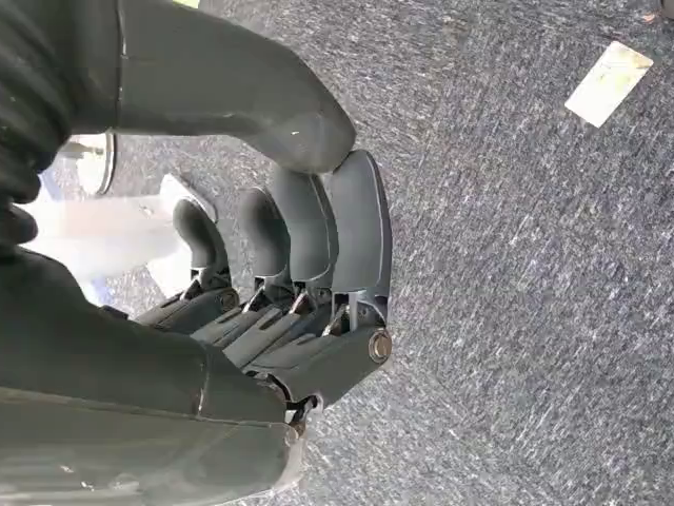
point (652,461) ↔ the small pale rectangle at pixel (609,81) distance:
17.9 in
